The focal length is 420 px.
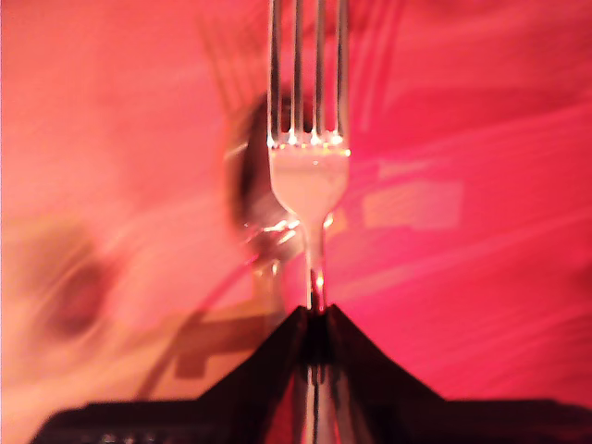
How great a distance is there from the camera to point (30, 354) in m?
0.145

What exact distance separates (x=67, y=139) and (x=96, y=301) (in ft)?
0.192

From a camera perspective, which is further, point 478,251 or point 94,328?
point 478,251

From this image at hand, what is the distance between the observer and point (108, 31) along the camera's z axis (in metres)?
0.153

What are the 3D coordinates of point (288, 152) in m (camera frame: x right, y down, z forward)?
(-0.006, -0.026, 0.137)

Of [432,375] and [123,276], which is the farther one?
[432,375]

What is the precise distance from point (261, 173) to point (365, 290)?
0.065 meters

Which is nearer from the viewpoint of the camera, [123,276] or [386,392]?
[386,392]

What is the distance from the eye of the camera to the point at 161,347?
0.508ft

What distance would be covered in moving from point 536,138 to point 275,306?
5.63 inches

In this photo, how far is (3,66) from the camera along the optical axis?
0.145m

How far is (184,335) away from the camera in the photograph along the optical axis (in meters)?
0.157

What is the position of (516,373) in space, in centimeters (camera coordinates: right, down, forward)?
(9.5, 6.5, 19.0)

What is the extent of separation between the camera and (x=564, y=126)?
0.199 meters

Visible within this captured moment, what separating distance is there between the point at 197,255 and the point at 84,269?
39mm

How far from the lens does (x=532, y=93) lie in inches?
7.68

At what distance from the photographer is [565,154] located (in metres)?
0.199

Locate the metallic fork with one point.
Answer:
(309, 176)
